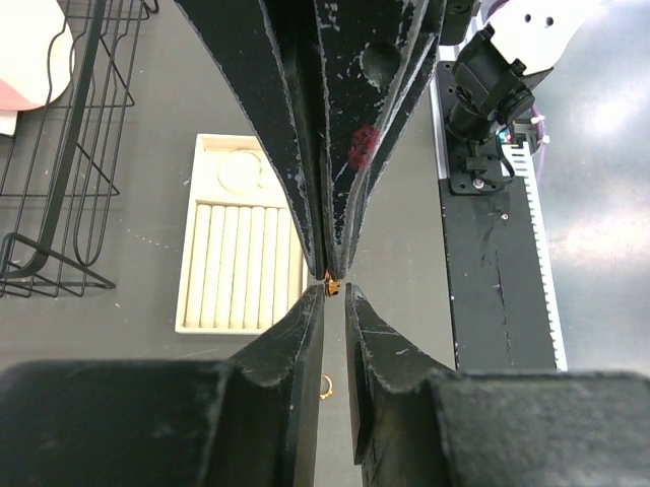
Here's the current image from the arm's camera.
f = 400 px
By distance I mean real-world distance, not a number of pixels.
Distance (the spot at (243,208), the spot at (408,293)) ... 215 millimetres
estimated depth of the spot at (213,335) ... 431 millimetres
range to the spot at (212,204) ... 456 millimetres
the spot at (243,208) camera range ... 457 millimetres
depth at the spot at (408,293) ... 462 millimetres
